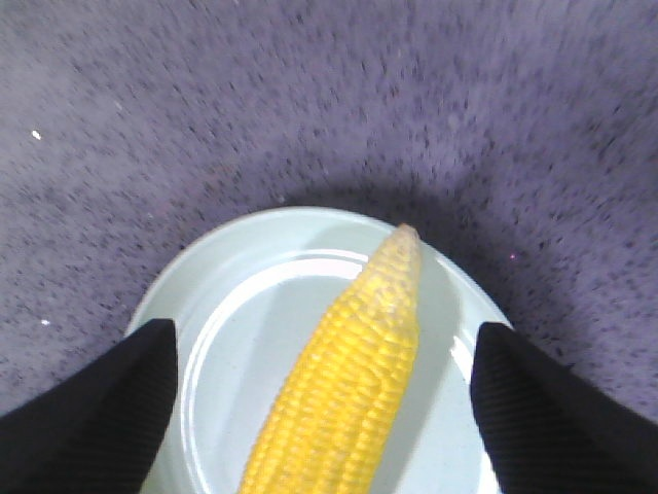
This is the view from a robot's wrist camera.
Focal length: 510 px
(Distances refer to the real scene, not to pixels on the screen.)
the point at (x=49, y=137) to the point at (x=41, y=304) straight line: 96mm
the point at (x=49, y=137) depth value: 295mm
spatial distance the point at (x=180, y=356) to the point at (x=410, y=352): 121mm
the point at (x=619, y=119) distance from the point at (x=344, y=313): 127mm
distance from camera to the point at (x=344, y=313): 180mm
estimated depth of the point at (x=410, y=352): 180mm
